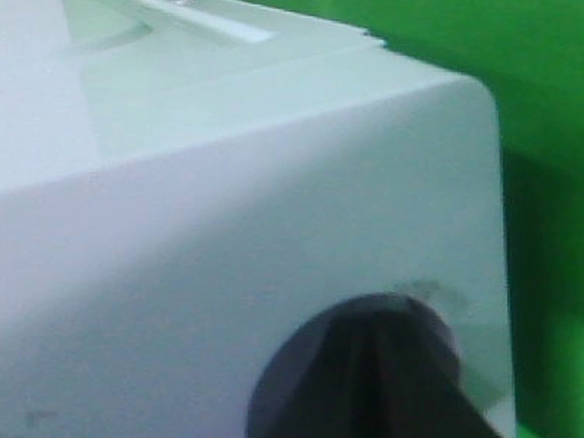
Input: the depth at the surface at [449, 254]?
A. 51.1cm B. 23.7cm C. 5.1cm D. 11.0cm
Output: D. 11.0cm
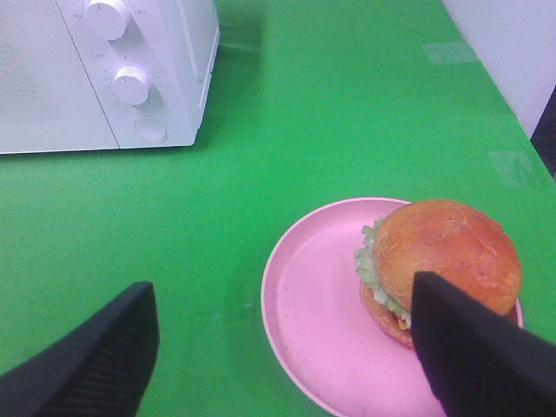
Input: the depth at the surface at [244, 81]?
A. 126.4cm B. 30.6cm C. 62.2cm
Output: C. 62.2cm
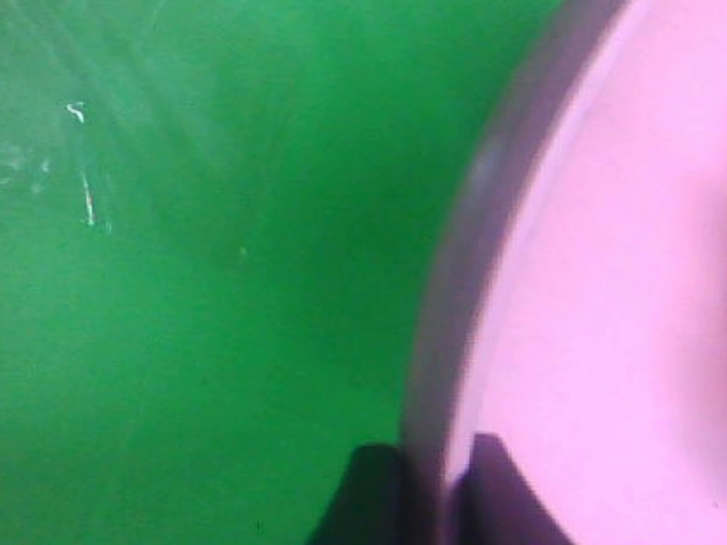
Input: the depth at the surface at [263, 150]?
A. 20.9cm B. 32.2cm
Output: A. 20.9cm
